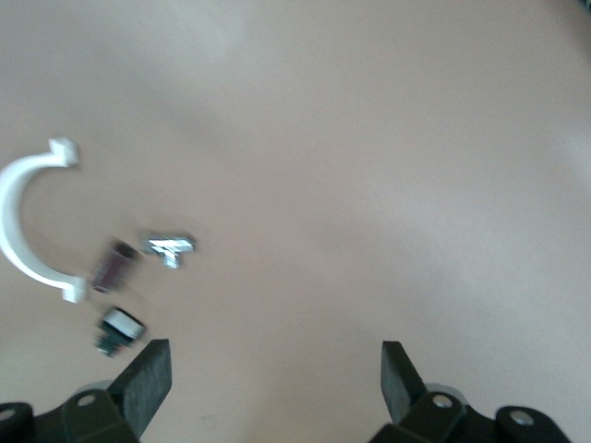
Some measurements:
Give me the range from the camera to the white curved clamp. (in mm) ~438 mm.
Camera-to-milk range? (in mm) Milk not visible.
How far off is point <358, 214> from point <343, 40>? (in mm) ~197 mm.
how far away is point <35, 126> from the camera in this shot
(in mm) ~417 mm.
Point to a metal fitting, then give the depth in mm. <169, 248>, 432 mm
